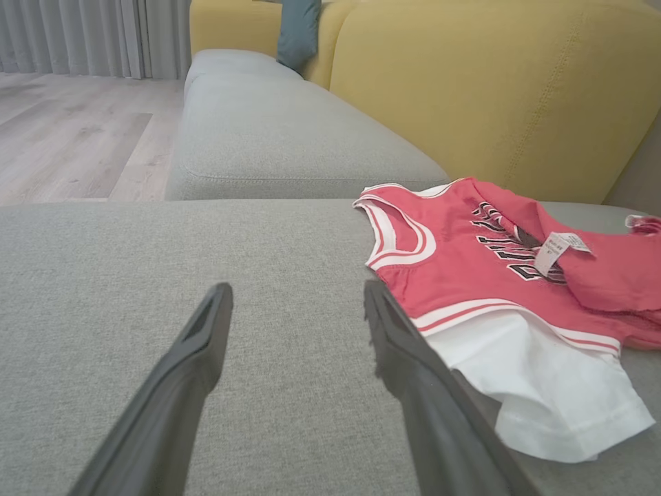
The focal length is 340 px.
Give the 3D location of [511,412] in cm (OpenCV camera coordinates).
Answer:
(9.7, 8.9, 18.4)

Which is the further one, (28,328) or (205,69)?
(205,69)

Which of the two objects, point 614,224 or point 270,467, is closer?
point 270,467

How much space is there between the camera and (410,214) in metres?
0.40

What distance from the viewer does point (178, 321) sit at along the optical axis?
21.7 cm

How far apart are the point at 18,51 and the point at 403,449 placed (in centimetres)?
409.2

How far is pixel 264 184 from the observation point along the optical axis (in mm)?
570

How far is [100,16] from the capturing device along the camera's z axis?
2.68m

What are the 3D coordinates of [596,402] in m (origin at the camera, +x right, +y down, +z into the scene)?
(0.156, 0.091, 0.203)

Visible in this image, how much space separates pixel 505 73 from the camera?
651 millimetres

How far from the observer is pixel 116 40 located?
2804 mm

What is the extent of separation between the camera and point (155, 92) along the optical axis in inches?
100.11

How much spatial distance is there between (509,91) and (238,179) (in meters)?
0.51

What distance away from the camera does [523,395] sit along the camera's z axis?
0.18m

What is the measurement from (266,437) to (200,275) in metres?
0.14

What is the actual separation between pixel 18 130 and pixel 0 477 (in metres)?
2.09

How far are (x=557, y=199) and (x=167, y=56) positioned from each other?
11.363ft

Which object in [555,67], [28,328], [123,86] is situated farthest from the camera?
[123,86]

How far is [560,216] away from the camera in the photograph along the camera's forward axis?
490 millimetres

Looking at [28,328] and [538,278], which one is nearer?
[28,328]

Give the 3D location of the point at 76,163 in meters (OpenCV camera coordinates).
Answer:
(-1.031, -0.347, 1.267)

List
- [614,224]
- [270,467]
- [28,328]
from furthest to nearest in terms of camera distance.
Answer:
[614,224] > [28,328] > [270,467]

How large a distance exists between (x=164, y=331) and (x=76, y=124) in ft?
6.81
